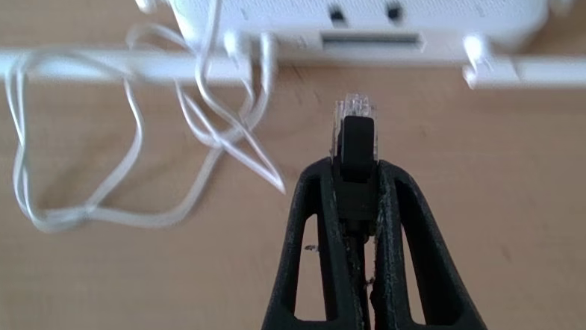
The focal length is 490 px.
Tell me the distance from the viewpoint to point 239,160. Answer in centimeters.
approximately 26.9 centimeters
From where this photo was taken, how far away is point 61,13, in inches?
approximately 12.5 inches
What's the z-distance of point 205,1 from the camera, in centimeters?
approximately 26.9 centimeters
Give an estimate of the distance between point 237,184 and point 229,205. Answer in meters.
approximately 0.012 meters
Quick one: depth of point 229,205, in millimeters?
approximately 260 millimeters
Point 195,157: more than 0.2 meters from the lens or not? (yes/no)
yes
